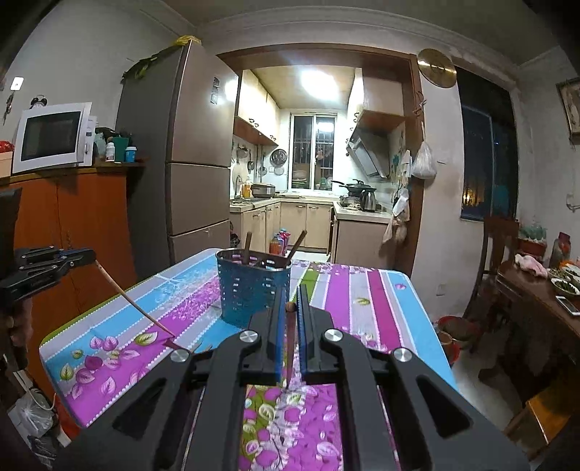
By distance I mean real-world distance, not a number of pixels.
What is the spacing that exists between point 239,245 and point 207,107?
1203 mm

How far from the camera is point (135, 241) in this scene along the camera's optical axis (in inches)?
40.45

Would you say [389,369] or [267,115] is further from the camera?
[267,115]

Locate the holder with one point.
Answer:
(254, 286)

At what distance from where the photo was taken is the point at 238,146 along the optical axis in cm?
279.0

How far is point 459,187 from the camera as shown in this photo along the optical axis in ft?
4.11

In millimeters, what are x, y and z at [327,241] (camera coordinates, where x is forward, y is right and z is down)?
(3264, 535, 32)

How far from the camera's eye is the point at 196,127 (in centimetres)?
98.0

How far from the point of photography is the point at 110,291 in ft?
2.60

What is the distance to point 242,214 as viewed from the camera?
6.242 feet

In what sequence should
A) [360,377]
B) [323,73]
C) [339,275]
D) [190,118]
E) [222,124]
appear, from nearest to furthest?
[360,377]
[339,275]
[190,118]
[222,124]
[323,73]

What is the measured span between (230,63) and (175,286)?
1878mm

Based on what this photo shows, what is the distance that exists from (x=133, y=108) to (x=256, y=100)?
5.707 feet

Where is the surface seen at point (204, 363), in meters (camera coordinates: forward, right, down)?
(0.065, -0.030, 0.043)

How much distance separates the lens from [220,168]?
1278 millimetres

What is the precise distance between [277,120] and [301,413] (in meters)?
3.72

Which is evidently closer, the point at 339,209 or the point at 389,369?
the point at 389,369

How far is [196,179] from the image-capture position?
3.501 feet
